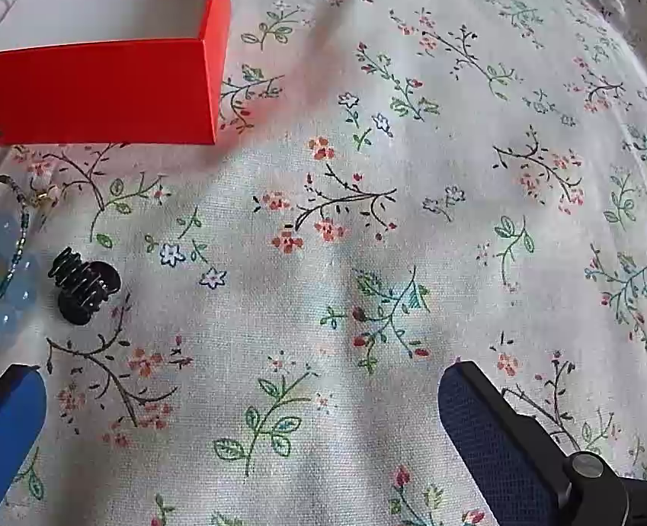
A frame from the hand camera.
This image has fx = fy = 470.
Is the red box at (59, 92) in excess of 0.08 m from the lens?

Yes

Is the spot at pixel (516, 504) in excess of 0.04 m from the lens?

Yes

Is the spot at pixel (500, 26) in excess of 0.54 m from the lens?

No

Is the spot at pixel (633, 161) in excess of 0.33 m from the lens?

No

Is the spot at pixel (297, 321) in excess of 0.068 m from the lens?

Yes

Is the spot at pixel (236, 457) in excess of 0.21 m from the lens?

No

